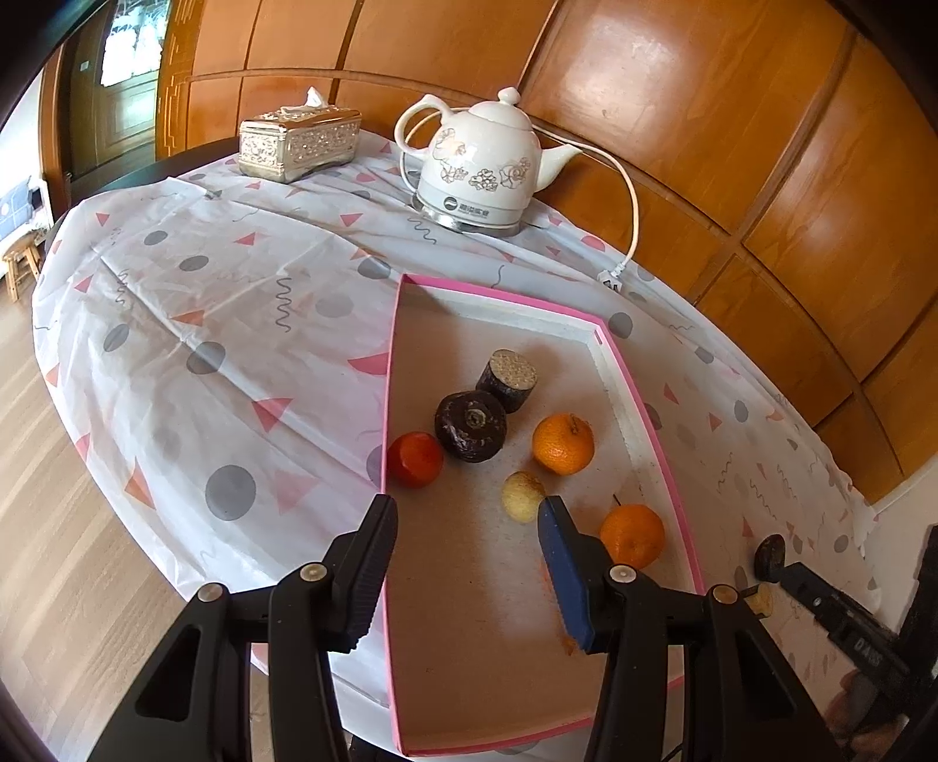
Input: I need the red tomato seen at column 415, row 459 at the pink-rimmed cardboard tray seen at column 608, row 389. Do I move it left or right in the picture?
Output: Right
Input: Toward the silver tissue box seen at column 299, row 144: must the small yellow fruit seen at column 522, row 496 shift left or right in the frame?
Output: Left
Input: Is the red tomato seen at column 415, row 459 too wide to fit in the gripper, which opens to 0.062 m?
Output: No
Input: Is the white floral kettle seen at column 478, row 167 to the left or right of the silver tissue box seen at column 299, row 144 in the image?
Output: Right
Input: When the small yellow fruit seen at column 522, row 496 is the comparison point, does the pink-rimmed cardboard tray seen at column 608, row 389 sit farther from the camera or closer to it?
Output: Farther
Input: In this photo, which way must the red tomato seen at column 415, row 459 travel vertically to reach the silver tissue box seen at column 299, row 144: up or down?
Output: Up
Input: Suppose the small yellow fruit seen at column 522, row 496 doesn't move. Would the silver tissue box seen at column 299, row 144 have to travel farther from the camera or closer to the camera to reach it?
Output: Closer
Input: The red tomato seen at column 415, row 459 stays put; to reach it, must the silver tissue box seen at column 299, row 144 move farther from the camera or closer to it?
Output: Closer
